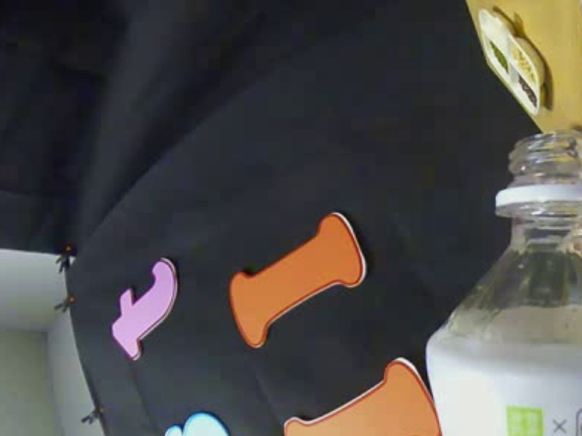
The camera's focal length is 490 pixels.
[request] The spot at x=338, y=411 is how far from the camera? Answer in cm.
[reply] About 73.5cm
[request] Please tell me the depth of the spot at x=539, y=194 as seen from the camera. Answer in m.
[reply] About 0.086m
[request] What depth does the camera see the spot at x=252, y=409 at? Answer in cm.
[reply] About 86.1cm
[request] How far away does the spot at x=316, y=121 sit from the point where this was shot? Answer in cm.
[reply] About 101.5cm
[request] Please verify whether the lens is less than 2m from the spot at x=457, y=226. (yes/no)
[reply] Yes
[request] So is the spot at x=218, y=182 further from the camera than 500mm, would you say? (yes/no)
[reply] Yes
